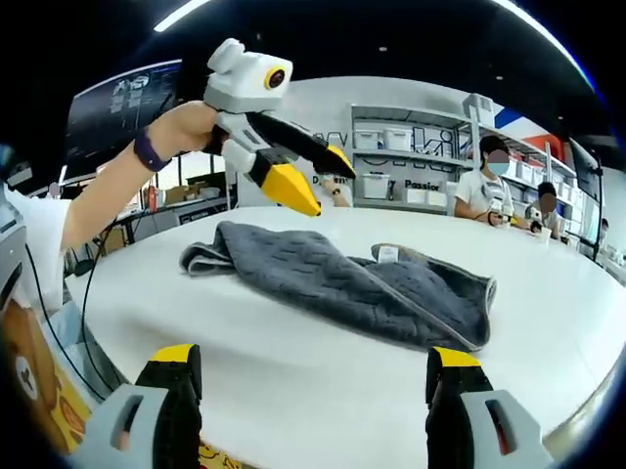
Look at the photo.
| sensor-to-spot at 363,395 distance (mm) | 137 |
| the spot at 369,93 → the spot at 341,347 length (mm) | 3155 |
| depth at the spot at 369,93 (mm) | 2205 |
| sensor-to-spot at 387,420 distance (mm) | 108 |
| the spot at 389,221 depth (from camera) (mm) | 835 |
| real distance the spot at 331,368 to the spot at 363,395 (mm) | 41 |
